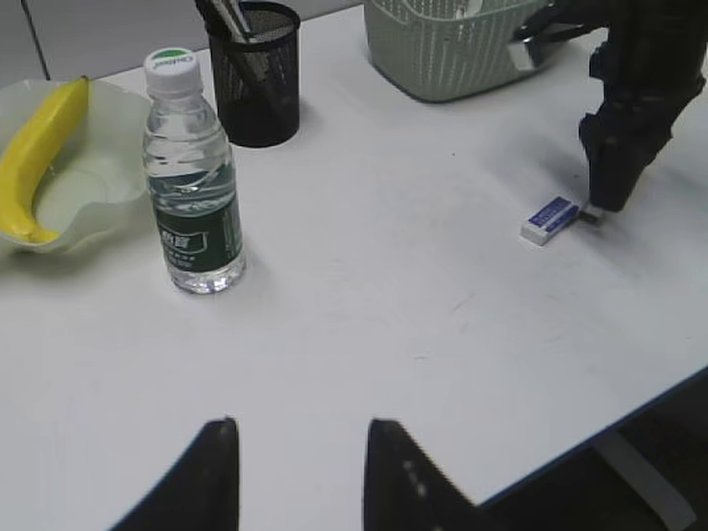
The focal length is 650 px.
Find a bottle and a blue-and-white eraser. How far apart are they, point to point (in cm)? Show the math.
Bottle: at (187, 157), depth ≈ 39.9 cm
Blue-and-white eraser: at (545, 224), depth ≈ 50.5 cm
Offset in the image plane ≈ 26.3 cm
Depth offset = 50.5 - 39.9 = 10.6 cm
Total distance = √(offset in the image plane² + depth offset²) = √(26.3² + 10.6²) = 28.4 cm
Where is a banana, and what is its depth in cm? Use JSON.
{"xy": [29, 152], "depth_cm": 54.0}
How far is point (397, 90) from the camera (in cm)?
66.3
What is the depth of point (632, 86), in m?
0.420
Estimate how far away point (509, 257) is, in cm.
49.9
